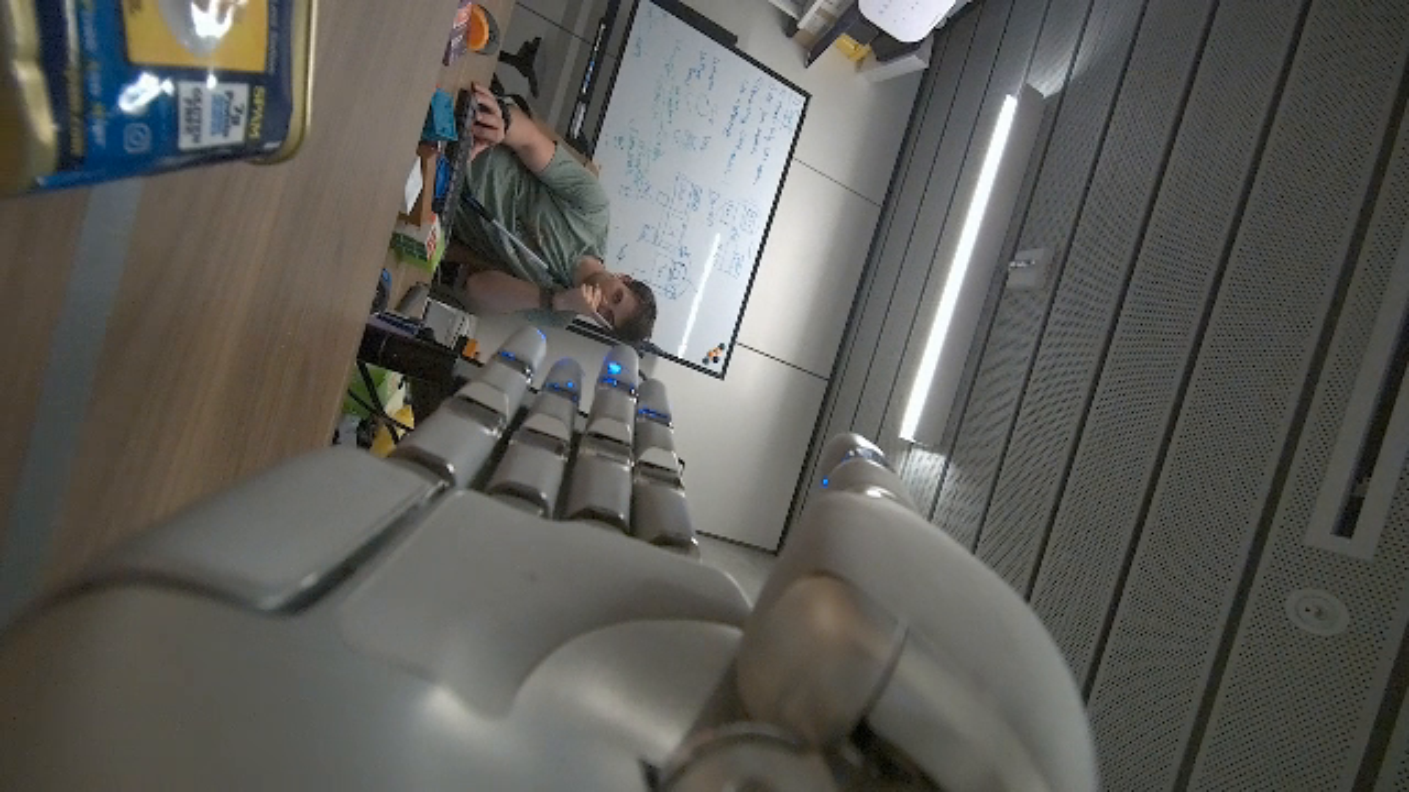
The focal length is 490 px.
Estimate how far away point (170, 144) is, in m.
0.115
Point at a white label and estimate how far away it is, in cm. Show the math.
Pixel: (212, 102)
Edge pixels: (179, 116), (247, 116)
Size in pixels = 247 - 179 = 68 px
Real size: about 1.7 cm
Distance = focal length * real size / size in pixels = 490 * 1.7 / 68 = 12.2 cm
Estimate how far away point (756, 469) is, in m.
2.352
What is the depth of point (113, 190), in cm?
16.1
